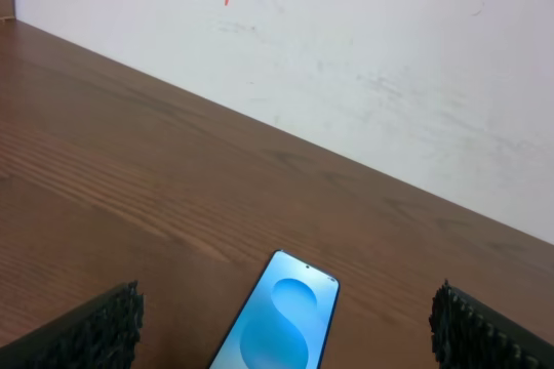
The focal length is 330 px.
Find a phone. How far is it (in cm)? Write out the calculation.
Position in the image: (274, 339)
Opposite edges: (243, 307), (323, 349)
Span in pixels = √((323 − 243)² + (349 − 307)²) = 90 px
True span ≈ 7.4 cm
Depth = focal length × true span / span in pixels = 330 × 7.4 / 90 = 27.1 cm
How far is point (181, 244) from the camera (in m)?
0.311
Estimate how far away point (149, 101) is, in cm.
51.5
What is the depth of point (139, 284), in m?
0.262
